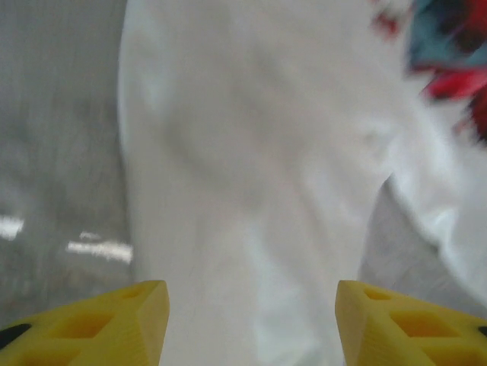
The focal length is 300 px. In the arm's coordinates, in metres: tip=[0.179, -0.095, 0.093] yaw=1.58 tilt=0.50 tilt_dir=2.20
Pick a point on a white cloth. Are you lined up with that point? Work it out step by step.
White cloth: pixel (269, 120)
Going straight down, the gripper lands at: (192, 224)
Offset right in the picture ~ 0.046 m
Offset up in the picture ~ 0.058 m
Picture right, in the arm's axes = (cos(yaw), sin(yaw)) = (cos(1.58), sin(1.58)) = (-0.009, 1.000)
Picture up, in the arm's axes = (-sin(yaw), cos(yaw)) = (-1.000, -0.009)
Move = offset right * picture right + offset up * picture up = 0.046 * (-0.009, 1.000) + 0.058 * (-1.000, -0.009) = (-0.058, 0.045) m
New position = tip + move = (0.179, -0.095) + (-0.058, 0.045) = (0.121, -0.050) m
Length of the move = sqrt((-0.058)**2 + 0.045**2) = 0.073 m
Lined up (within 0.02 m)? 0.073 >= 0.02, so no
